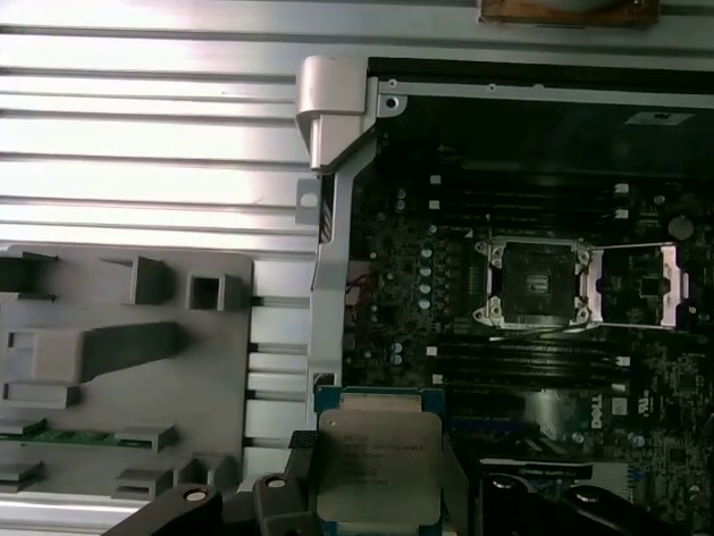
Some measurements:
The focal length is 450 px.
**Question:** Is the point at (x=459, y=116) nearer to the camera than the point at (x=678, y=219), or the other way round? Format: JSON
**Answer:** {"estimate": "point at (x=459, y=116)"}

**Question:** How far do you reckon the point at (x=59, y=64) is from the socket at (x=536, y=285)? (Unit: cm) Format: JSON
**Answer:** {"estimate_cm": 46.6}

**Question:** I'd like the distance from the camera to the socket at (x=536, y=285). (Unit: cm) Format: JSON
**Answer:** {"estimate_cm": 36.3}

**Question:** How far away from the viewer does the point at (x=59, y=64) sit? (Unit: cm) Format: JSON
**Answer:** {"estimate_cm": 40.8}

